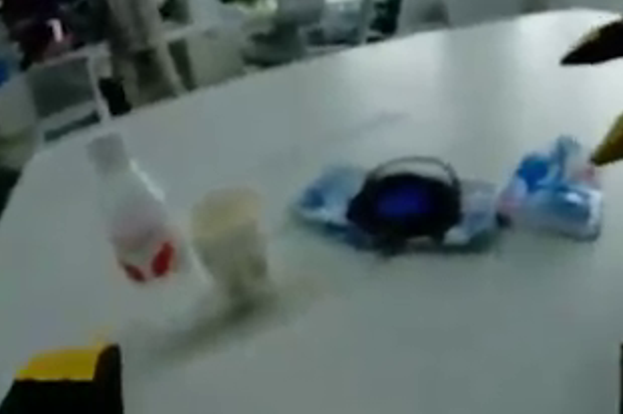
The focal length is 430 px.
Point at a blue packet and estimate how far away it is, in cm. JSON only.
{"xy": [553, 187], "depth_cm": 38.6}
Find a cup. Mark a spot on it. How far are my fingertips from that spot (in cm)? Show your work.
Where the fingertips would meet: pixel (358, 335), depth ≈ 12.4 cm
Cup: pixel (226, 216), depth ≈ 32.9 cm
Forward = object depth - fingertip depth = 32.9 - 12.4 = 20.5 cm
Right of the fingertips ≈ -11.1 cm
Down from the fingertips ≈ -1.5 cm
Distance = √(forward² + right² + down²) = √(20.5² + (-11.1)² + (-1.5)²) = 23.4 cm
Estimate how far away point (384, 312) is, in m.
0.324
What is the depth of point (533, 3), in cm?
260.4
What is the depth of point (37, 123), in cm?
187.3
